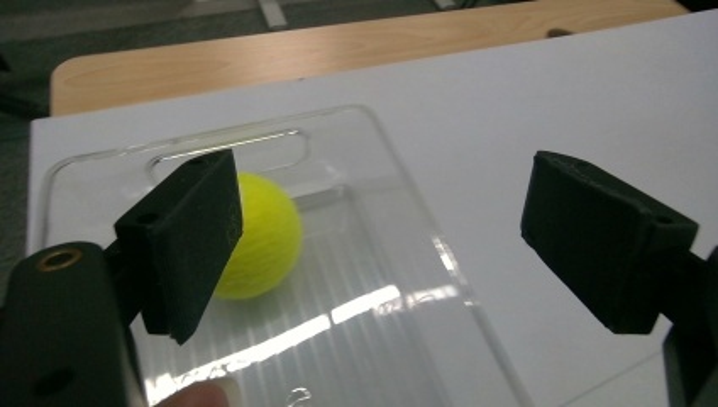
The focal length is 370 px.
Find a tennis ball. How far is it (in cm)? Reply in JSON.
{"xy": [265, 255], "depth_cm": 17.9}
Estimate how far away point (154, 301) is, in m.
0.073
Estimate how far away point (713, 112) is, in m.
0.377
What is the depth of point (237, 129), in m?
0.193
